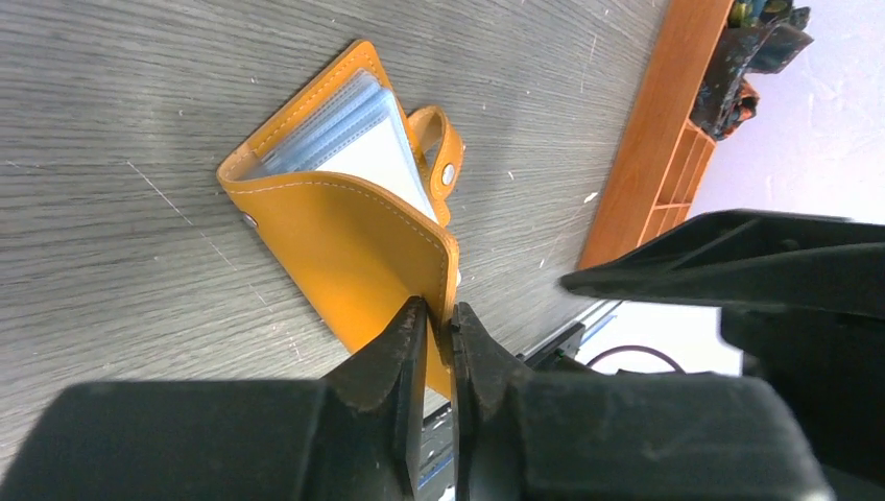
For this image, determine the depth of the card holder at x=366, y=255. In inches, please. Round it. Number only.
5
left or right to line up w/ the card holder at x=366, y=255?
left
